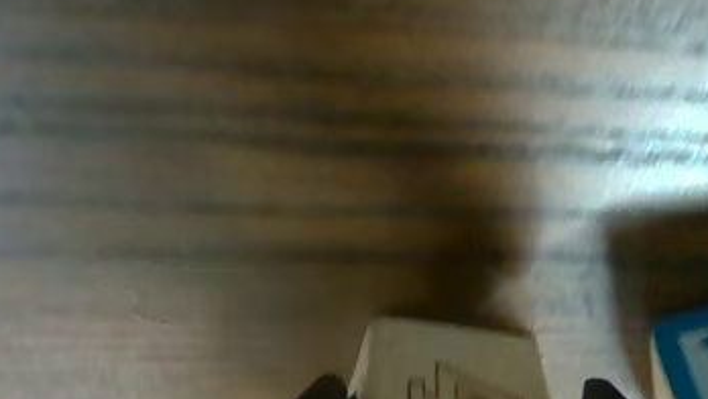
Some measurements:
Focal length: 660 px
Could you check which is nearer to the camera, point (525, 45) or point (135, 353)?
Point (525, 45).
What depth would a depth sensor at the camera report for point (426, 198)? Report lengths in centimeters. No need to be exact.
9 centimeters.
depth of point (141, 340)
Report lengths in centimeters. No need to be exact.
11 centimeters.
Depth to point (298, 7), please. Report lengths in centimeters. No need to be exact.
8 centimeters.
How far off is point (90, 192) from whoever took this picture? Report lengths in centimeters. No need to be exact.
9 centimeters.
